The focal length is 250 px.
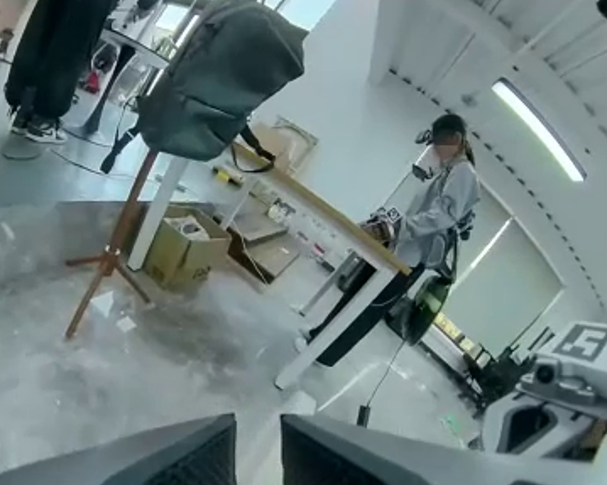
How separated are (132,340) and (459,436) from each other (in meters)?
2.777

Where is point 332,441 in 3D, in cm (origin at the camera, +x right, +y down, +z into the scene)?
(1.3, 7.0, 7.5)

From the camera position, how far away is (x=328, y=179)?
372.4cm

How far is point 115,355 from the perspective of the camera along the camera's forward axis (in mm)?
647

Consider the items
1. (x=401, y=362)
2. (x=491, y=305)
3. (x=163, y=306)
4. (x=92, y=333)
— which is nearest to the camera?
(x=92, y=333)

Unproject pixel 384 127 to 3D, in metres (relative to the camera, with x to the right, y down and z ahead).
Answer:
(1.163, -1.636, 3.562)

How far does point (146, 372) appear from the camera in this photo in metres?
0.678

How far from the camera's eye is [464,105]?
297.9 cm

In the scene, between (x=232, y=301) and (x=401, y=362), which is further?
(x=401, y=362)

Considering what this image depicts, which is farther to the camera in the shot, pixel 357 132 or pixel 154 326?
pixel 357 132

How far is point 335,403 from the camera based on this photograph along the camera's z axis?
1.214m

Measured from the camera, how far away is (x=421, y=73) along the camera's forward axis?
2.998m

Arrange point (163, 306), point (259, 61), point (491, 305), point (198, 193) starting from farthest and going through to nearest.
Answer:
point (491, 305) > point (198, 193) > point (163, 306) > point (259, 61)

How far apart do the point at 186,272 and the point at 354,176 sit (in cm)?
301.6

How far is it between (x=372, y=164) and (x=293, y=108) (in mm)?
1408

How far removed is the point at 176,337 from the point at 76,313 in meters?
0.411

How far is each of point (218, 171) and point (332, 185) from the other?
161.5cm

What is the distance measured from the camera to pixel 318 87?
3612 mm

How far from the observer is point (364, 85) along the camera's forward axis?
3520 mm

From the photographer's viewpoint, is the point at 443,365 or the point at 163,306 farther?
the point at 443,365

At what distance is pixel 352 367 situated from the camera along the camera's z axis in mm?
1689

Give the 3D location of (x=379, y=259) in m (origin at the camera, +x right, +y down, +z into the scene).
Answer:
(0.272, 0.056, 0.912)

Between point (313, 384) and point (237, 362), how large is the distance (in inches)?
18.71
